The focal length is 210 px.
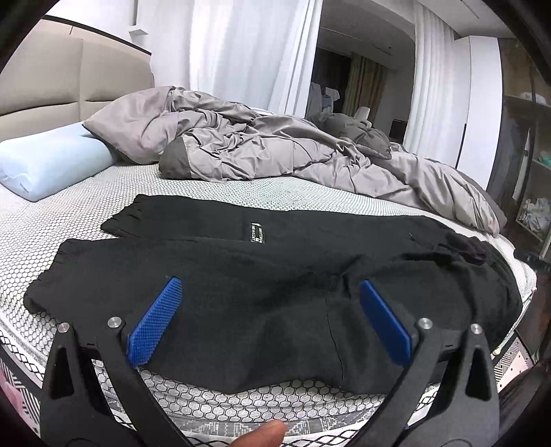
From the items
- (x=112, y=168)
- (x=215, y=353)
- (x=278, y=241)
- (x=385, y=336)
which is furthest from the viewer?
(x=112, y=168)

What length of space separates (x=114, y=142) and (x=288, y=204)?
0.670 meters

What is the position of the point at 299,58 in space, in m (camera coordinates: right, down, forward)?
(0.285, -1.535, 1.589)

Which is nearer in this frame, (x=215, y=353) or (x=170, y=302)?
(x=170, y=302)

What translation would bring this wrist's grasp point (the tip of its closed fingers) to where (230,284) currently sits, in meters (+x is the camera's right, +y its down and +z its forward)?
(-0.039, 0.032, 0.076)

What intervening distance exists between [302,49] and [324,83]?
243.4cm

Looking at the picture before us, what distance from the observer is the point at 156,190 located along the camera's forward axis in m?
0.484

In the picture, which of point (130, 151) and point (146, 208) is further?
point (130, 151)

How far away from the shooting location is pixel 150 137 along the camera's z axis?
63.6 centimetres

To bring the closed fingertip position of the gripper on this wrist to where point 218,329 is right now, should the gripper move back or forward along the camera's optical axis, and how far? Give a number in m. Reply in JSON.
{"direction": "forward", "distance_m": 0.030}

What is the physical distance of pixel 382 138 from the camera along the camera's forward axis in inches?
31.43

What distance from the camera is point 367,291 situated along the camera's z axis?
0.100 meters

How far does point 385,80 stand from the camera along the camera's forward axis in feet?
11.049

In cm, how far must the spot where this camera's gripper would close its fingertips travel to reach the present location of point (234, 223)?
26.5

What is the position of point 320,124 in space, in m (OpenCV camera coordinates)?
(0.251, -0.459, 0.946)

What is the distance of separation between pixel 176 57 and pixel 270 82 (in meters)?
1.065

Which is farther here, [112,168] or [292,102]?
[292,102]

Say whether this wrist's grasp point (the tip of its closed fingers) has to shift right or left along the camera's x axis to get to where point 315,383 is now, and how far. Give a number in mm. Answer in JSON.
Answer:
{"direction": "right", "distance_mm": 42}

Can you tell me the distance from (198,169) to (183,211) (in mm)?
263

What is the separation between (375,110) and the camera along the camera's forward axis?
3.710 m

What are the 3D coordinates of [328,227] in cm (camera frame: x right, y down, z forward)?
(11.6, 1.6, 40.4)

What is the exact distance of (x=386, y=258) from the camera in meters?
0.323

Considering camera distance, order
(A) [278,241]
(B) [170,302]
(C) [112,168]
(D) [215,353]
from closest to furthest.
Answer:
(B) [170,302] < (D) [215,353] < (A) [278,241] < (C) [112,168]

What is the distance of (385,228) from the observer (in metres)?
0.417

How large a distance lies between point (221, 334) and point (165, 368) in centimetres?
5.9

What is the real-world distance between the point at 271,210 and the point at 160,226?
0.763 ft

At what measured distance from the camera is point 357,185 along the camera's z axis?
72.0 cm
